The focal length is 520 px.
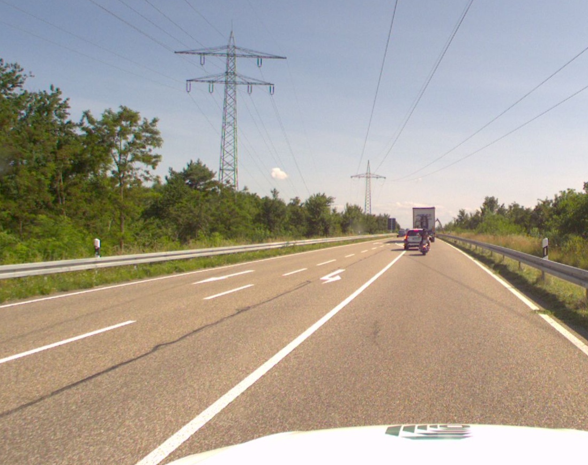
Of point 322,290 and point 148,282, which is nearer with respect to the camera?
point 322,290

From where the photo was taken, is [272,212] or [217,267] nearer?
[217,267]

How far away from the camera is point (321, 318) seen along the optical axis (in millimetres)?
9487

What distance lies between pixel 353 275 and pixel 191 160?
68798mm

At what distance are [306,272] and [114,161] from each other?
18276 mm

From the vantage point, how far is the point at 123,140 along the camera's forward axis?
32.2 metres

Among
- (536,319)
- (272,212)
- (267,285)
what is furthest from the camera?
(272,212)

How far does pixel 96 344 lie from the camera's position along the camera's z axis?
7915mm

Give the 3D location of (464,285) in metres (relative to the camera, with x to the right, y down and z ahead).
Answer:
(4.60, 1.40, 13.27)

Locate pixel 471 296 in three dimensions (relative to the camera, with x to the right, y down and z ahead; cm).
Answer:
(397, 142, 1099)

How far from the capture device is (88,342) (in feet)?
26.5

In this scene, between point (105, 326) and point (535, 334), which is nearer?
point (535, 334)

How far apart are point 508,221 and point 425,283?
191 feet

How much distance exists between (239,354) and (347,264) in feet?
53.5

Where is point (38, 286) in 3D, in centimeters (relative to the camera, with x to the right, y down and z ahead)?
(-587, 130, 1457)

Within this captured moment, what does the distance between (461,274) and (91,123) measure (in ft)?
80.6

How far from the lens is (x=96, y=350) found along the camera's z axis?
7.50 m

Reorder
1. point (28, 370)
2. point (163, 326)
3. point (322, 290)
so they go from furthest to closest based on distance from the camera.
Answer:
point (322, 290) → point (163, 326) → point (28, 370)

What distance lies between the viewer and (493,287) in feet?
40.4

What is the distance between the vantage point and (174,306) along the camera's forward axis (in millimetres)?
11439

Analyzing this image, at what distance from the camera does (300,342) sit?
7.21m

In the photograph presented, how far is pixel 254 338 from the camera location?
7756 mm

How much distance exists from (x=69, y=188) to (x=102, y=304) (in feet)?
77.5
